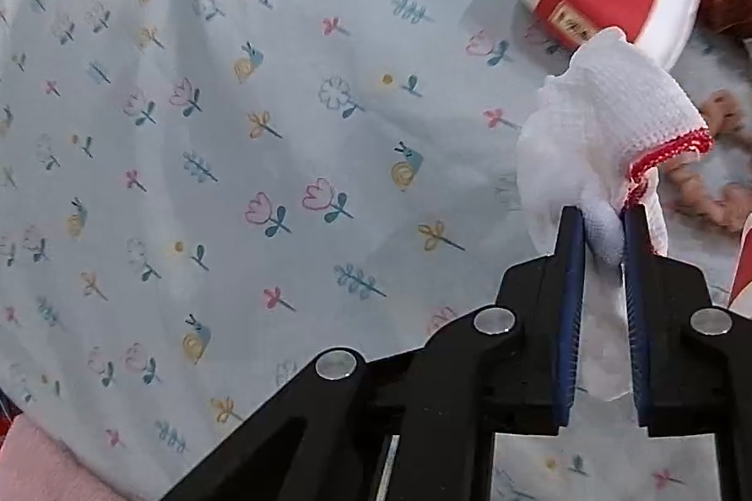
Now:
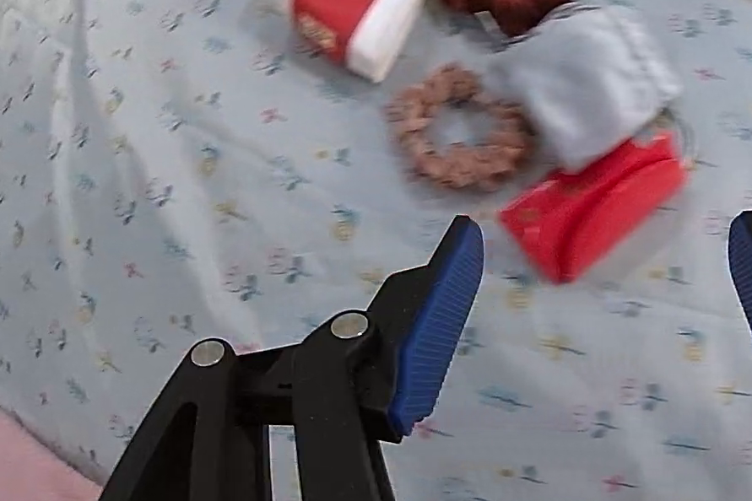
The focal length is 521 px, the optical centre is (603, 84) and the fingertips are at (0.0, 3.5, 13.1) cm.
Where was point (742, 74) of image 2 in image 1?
out of view
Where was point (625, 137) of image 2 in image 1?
out of view
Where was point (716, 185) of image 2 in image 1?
out of view
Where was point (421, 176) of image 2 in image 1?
[684, 214]
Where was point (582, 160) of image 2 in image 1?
out of view
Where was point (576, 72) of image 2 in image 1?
out of view
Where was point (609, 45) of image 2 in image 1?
out of view
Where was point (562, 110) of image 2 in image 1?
out of view
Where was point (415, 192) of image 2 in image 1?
[673, 230]
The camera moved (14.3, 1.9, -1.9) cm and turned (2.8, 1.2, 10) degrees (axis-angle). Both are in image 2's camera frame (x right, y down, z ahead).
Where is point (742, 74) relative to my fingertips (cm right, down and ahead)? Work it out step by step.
Match in image 1: out of view, so can't triangulate
Estimated depth: about 34.5 cm
Right of the camera: about 9.4 cm
Down from the camera: about -0.7 cm
From the fingertips = (right, down, depth) - fingertips = (9.4, -0.7, 34.5) - (0.0, 3.5, 13.1) = (9.4, -4.2, 21.4) cm
Between the fingers? no
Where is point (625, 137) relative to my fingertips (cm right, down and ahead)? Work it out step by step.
Match in image 1: out of view, so can't triangulate
Estimated depth: about 28.7 cm
Right of the camera = (x - centre x) * depth / focal length = (625 - 603) * 28.7 / 521 = 1.2 cm
Down from the camera = (y - centre y) * depth / focal length = (137 - 84) * 28.7 / 521 = 2.9 cm
From the fingertips = (right, down, depth) - fingertips = (1.2, 2.9, 28.7) - (0.0, 3.5, 13.1) = (1.2, -0.6, 15.6) cm
Between the fingers? no
